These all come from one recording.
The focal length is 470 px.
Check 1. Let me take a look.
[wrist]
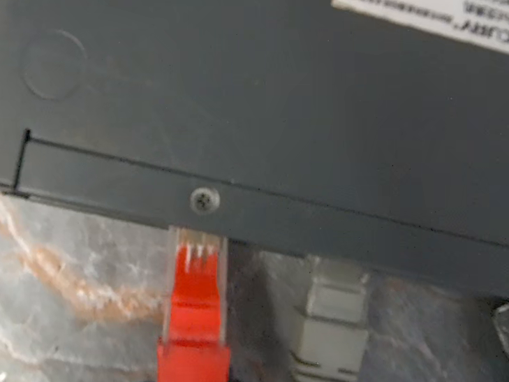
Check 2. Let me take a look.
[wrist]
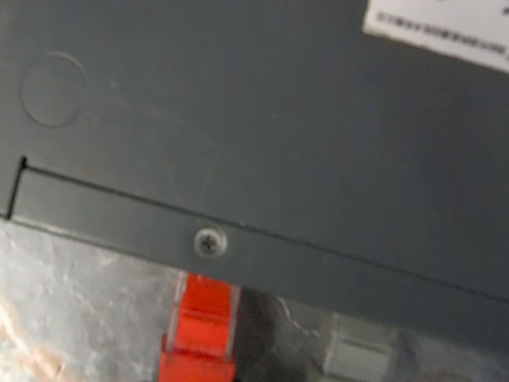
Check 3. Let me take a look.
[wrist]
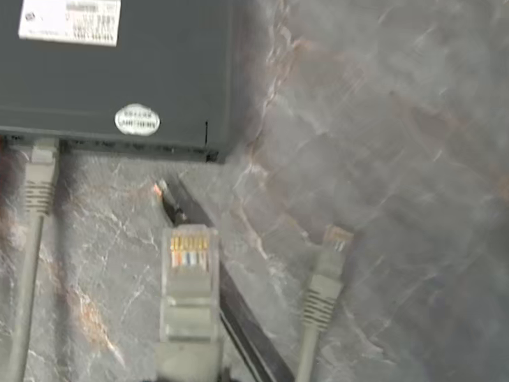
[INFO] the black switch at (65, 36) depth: 20.3 cm
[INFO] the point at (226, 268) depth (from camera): 22.5 cm
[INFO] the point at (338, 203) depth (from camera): 23.9 cm
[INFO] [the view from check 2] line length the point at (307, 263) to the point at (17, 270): 6.0 cm
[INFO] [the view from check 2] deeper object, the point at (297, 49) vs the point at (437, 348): the point at (437, 348)
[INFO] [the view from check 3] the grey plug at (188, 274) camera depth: 10.1 cm
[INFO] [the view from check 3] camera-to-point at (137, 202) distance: 22.3 cm
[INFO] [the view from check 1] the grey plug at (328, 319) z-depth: 10.0 cm
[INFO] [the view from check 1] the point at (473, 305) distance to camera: 12.5 cm
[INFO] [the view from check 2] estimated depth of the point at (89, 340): 9.8 cm
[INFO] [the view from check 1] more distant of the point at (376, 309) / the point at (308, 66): the point at (376, 309)
